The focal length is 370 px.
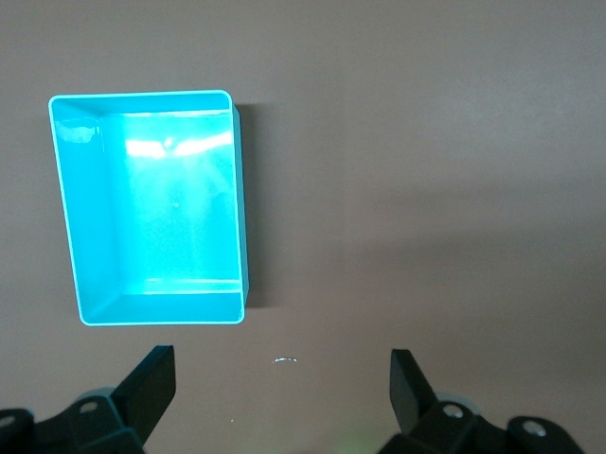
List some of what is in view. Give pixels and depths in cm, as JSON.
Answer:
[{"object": "turquoise bin", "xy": [87, 217], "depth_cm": 54.4}]

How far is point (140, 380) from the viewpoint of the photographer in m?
0.122

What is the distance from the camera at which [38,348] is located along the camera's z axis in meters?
0.648

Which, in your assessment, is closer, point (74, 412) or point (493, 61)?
point (74, 412)

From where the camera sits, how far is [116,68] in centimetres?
56.0

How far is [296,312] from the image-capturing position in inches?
24.93

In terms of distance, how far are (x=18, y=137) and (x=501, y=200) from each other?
0.784 meters

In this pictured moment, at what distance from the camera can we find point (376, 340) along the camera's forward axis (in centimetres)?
64.2

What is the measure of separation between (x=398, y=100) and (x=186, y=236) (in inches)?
15.94

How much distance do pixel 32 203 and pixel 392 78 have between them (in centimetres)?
61.5

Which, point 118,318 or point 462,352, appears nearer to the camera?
point 118,318

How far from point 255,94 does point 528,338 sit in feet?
2.042

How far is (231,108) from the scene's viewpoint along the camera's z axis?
481mm

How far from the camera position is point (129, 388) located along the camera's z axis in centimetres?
11.7

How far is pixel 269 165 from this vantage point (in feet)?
1.925

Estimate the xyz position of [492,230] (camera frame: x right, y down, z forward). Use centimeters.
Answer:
(30.9, -0.1, 60.4)

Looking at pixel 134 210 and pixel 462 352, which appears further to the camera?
pixel 462 352

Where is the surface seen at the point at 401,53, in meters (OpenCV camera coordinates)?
(0.146, -0.270, 0.554)
